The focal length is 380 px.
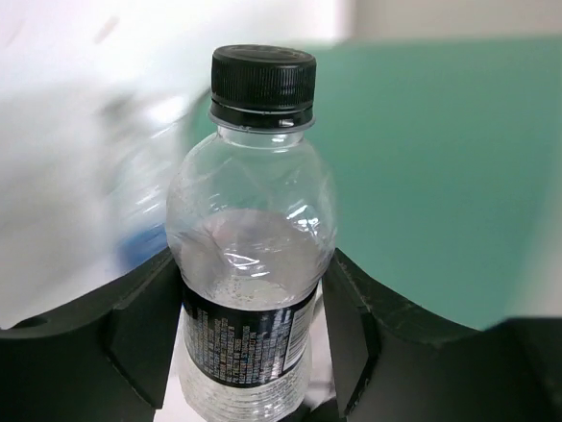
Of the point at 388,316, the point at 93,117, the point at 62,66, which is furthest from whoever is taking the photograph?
the point at 93,117

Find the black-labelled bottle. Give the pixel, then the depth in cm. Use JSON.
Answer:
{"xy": [250, 266], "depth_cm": 11.2}

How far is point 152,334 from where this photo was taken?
0.342 ft

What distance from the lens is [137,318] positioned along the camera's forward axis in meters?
0.093

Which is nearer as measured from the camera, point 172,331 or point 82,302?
point 82,302

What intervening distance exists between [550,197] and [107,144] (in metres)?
0.272

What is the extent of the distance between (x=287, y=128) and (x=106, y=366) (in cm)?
7.4

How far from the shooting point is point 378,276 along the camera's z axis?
0.255 meters

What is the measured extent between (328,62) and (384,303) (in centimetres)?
23.0

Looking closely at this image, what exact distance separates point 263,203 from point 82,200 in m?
0.189

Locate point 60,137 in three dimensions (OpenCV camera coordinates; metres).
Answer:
(-0.135, -0.045, 0.224)

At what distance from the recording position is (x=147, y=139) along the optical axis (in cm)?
28.4

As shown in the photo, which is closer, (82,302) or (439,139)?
(82,302)

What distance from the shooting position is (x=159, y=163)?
0.301 m

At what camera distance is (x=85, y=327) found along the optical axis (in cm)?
6.9

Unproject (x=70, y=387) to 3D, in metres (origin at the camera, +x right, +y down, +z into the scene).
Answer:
(-0.036, 0.030, 0.062)

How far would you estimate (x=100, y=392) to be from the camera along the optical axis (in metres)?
0.073

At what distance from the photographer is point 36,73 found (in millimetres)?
204
